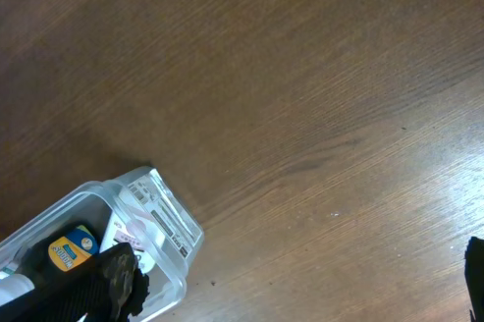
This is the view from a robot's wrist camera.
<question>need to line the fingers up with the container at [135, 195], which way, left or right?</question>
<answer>left</answer>
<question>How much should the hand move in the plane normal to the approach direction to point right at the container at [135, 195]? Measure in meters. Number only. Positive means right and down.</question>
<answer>(-0.145, 0.098)</answer>
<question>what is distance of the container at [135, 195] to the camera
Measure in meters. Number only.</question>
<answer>0.299</answer>
